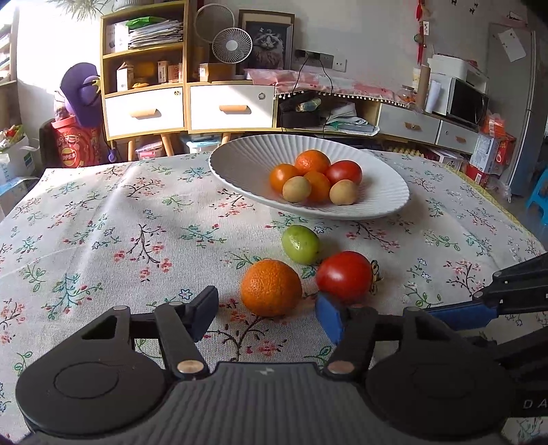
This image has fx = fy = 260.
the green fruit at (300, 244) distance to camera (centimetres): 17.7
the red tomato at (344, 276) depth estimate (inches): 5.6
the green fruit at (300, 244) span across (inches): 1.2
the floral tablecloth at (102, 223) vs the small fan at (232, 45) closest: floral tablecloth
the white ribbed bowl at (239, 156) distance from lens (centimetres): 27.2
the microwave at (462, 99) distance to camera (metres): 1.000
